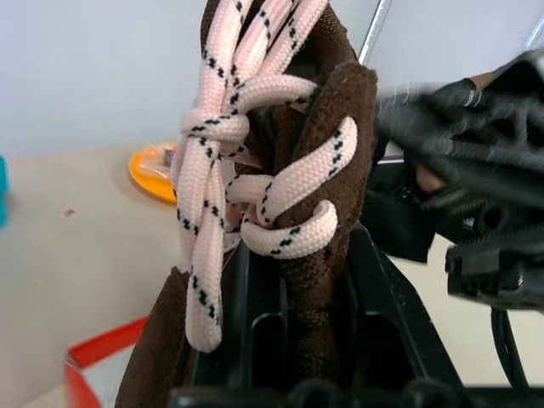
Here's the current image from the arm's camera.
- Does the gap between the lens and the surface at (214, 131) exceed 4 in?
- No
- What depth would a depth sensor at the camera report for the surface at (252, 238)?
- About 2.5 in
- Distance from camera to the surface at (178, 194): does it exceed 1.4 in?
- Yes
- Camera distance of the surface at (528, 167)?
- About 3.5 in
- More than 1 in between the camera and the surface at (331, 14)?
- Yes
- How far does the surface at (255, 37) lie from the point of view of this shot?
- About 2.7 in
- Let me check the distance from the surface at (214, 131) to the surface at (331, 14).
- About 1.7 in
- What's the z-distance of the surface at (386, 269) from the camera?
- About 2.7 in
